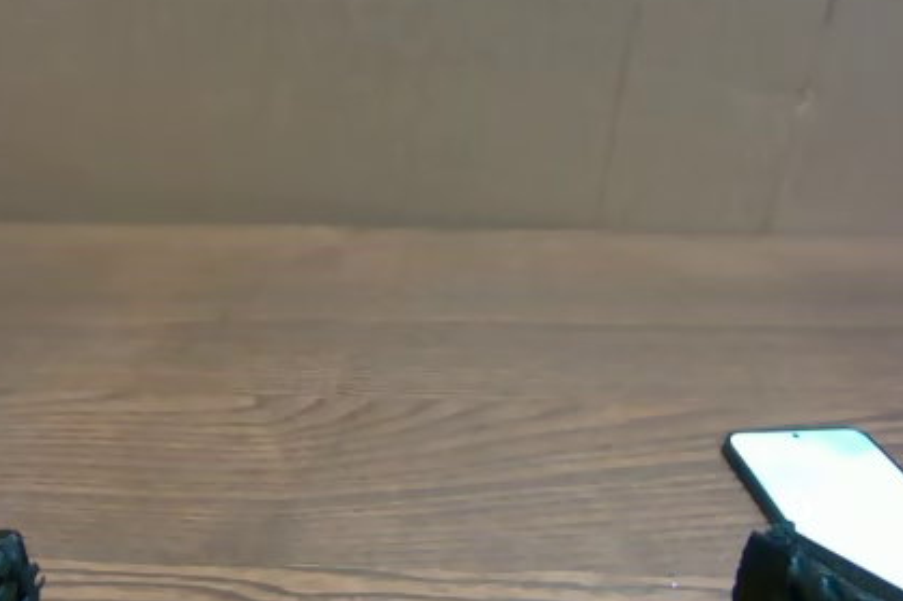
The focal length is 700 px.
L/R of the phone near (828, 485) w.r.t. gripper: right
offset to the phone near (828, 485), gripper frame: 217 mm right, then 143 mm down, then 192 mm forward
